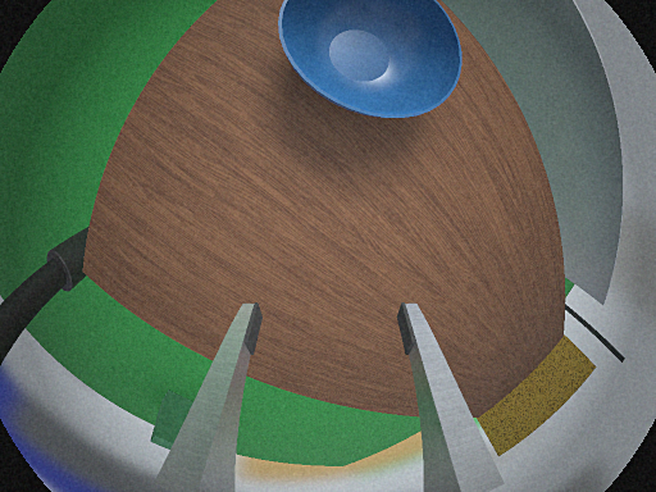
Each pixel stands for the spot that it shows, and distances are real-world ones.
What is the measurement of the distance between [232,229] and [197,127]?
5.29 inches

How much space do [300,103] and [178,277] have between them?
283mm

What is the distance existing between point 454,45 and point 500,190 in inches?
9.86

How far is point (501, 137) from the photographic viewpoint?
0.269m

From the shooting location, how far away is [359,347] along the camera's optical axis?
39.1 centimetres

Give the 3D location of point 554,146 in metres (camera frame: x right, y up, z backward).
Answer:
(0.781, 0.343, -0.466)

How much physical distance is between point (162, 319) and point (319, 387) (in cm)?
34.1

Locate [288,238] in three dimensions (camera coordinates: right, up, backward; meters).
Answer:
(-0.049, 0.009, -0.287)

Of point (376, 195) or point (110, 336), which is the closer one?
point (376, 195)

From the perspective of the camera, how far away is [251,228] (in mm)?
274

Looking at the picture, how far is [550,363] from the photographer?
0.753 m

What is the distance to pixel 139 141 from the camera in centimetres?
20.1

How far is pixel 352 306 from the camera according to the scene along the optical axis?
34.7cm

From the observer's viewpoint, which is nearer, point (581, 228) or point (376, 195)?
point (376, 195)

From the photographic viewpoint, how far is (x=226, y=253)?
11.06 inches

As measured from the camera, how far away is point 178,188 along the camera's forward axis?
237mm

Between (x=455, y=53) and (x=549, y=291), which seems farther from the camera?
(x=549, y=291)
